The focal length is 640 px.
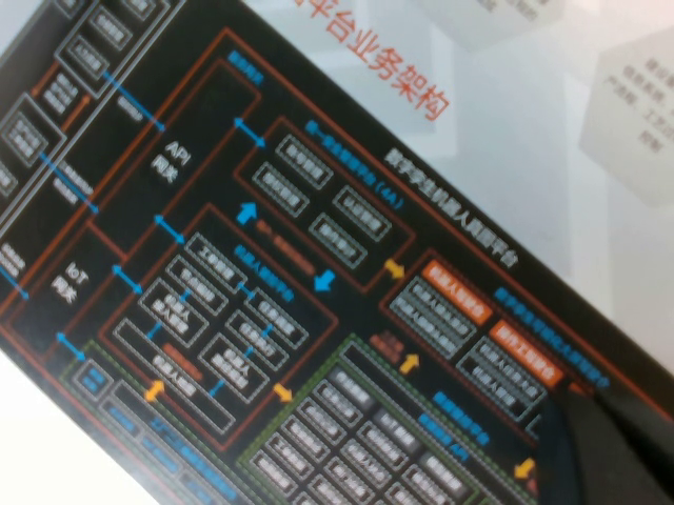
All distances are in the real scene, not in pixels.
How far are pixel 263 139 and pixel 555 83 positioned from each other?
2.40 inches

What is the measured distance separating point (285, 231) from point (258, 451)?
4.8cm

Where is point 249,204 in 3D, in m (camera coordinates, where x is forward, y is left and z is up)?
(0.137, 0.018, 0.013)

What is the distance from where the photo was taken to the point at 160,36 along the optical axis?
0.465 ft

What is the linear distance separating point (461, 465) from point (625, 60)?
0.290 ft

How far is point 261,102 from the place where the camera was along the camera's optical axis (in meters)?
0.137

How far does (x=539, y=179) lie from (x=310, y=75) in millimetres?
52

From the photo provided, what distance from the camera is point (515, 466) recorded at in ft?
0.424

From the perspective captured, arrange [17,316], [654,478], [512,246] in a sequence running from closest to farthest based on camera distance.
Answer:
1. [654,478]
2. [512,246]
3. [17,316]

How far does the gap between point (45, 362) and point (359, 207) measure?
82mm

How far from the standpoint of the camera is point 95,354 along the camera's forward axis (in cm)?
14.7

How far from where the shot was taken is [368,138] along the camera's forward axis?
0.133m

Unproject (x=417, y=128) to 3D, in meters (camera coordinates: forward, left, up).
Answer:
(0.133, -0.017, 0.029)

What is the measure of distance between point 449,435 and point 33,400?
0.101 metres

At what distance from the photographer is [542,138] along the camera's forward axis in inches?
5.16

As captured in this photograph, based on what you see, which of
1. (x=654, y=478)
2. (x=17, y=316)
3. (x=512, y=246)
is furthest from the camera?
(x=17, y=316)

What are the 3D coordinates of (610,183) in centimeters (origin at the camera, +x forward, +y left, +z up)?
(13.1, -5.6, 1.7)

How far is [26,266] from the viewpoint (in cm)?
14.9

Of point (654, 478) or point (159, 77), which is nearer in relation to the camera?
point (654, 478)

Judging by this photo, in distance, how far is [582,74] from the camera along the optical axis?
130 mm

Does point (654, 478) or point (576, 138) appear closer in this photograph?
point (654, 478)

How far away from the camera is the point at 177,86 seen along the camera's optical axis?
0.140 meters
